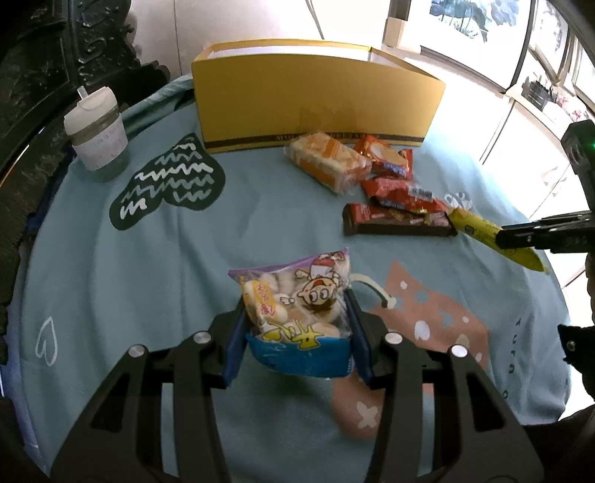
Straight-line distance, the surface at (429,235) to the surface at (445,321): 89 mm.
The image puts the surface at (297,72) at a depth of 189 mm.
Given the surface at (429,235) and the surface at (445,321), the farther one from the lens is the surface at (429,235).
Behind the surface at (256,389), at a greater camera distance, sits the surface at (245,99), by 83 mm.
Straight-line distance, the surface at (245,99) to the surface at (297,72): 62 mm.
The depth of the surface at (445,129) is 373 mm.
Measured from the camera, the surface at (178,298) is 154 mm away.
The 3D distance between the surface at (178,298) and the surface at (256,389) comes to 88 mm.
